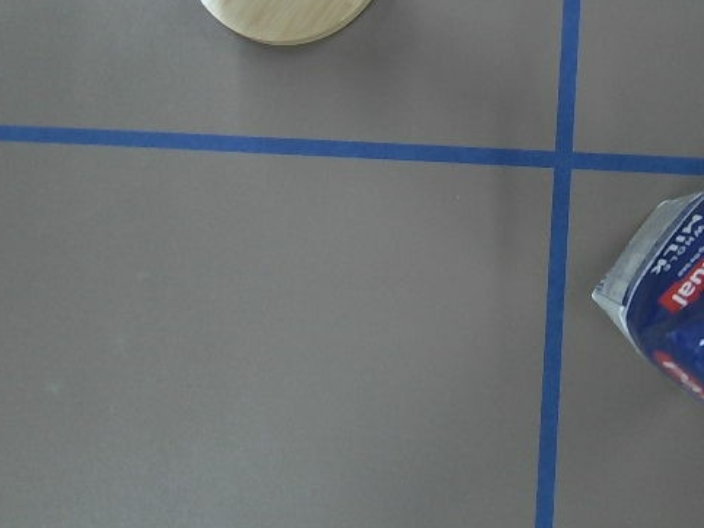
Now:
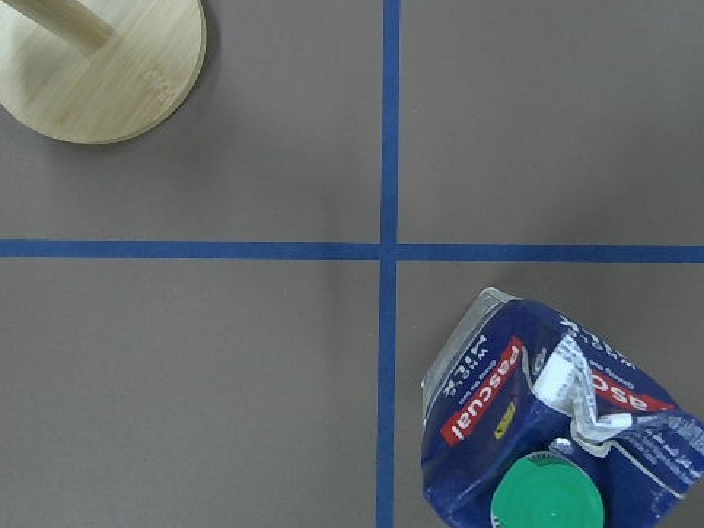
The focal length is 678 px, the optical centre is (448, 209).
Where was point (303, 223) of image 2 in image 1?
[479, 128]
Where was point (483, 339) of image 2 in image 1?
[697, 218]
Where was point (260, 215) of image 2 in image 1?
[437, 118]
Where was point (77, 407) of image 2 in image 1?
[259, 294]
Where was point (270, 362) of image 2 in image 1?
[441, 263]
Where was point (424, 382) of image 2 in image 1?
[599, 290]
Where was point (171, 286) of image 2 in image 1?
[349, 184]
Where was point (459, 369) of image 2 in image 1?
[670, 248]
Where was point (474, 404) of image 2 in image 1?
[697, 274]
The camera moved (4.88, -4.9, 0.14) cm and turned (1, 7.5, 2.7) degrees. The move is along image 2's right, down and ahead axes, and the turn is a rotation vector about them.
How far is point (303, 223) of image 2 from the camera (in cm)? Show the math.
Match in image 1: (479, 128)
Lens distortion: small
Without the rotation = (479, 128) rotated by (-1, -7.5, -2.7) degrees = (387, 140)
Parallax in x = 387 - 303 = 84 px
Pixels from centre = 387 - 448 = -61 px
Depth = (focal length * move right - pixels from centre * move ahead) / parallax = (678 * 4.88 - (-61) * 0.14) / 84 = (3308.64 - (-8.54)) / 84 = 3317.18 / 84 = 39.5 cm
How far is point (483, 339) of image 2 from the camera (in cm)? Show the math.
Match in image 1: (697, 218)
Lens distortion: small
Without the rotation = (697, 218) rotated by (-1, -7.5, -2.7) degrees = (601, 220)
Parallax in y = 220 - 339 = -119 px
Pixels from centre = 220 - 209 = 11 px
Depth = (focal length * move down - pixels from centre * move ahead) / parallax = (678 * (-4.9) - 11 * 0.14) / (-119) = (-3322.2 - 1.54) / (-119) = -3323.74 / (-119) = 27.9 cm
